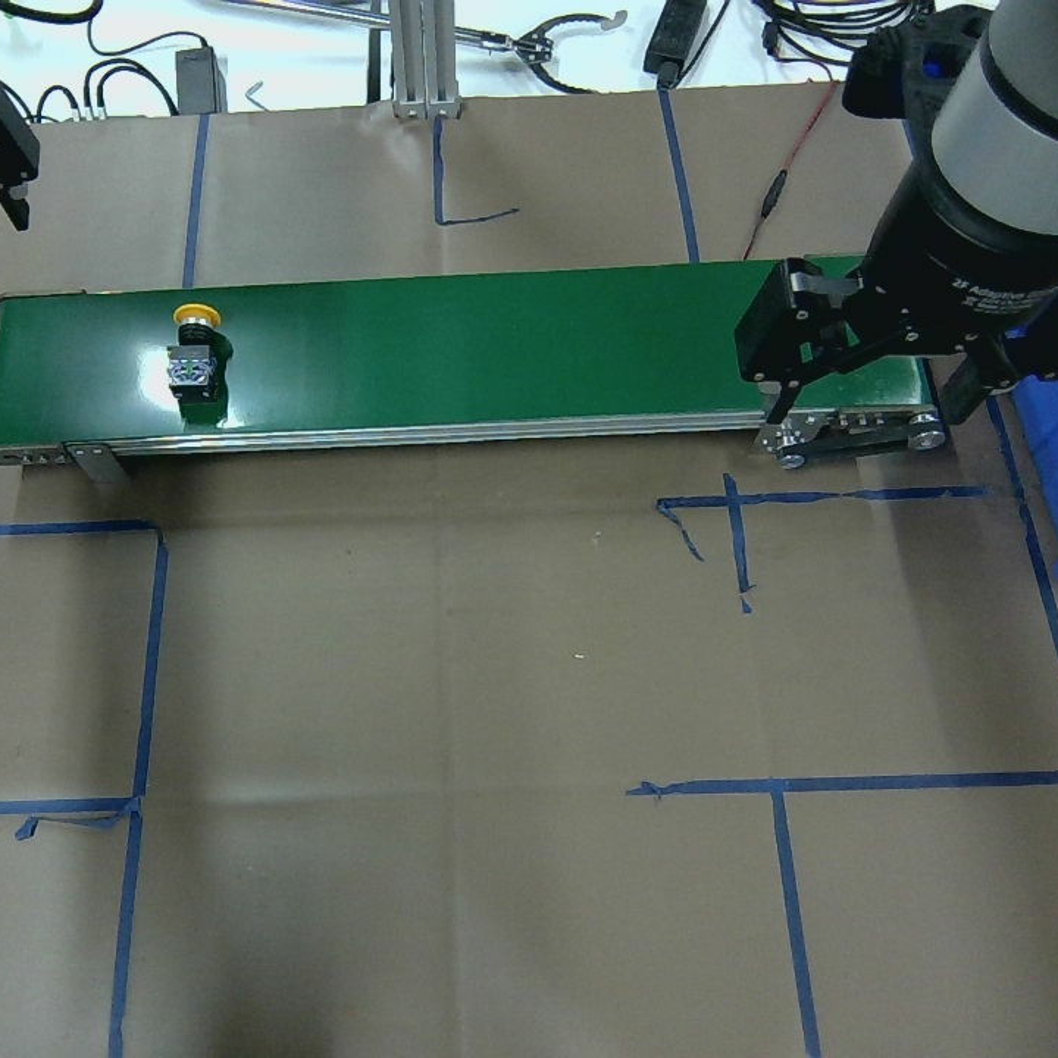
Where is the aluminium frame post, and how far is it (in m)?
(423, 36), 0.978 m
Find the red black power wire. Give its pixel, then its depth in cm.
(773, 194), 100.4 cm
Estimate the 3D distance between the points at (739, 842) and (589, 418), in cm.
34.8
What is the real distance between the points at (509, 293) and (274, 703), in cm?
40.3
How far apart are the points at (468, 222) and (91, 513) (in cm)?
45.7
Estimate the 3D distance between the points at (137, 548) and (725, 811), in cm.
52.6
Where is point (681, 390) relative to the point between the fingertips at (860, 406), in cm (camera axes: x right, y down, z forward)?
-1.6, -5.0, 30.6
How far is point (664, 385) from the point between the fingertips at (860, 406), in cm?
31.4
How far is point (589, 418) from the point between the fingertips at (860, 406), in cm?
32.1
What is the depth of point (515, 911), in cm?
74.6
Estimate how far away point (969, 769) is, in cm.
77.3
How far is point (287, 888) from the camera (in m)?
0.767
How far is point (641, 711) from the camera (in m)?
0.802
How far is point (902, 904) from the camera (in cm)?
73.9
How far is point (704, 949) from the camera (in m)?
0.736
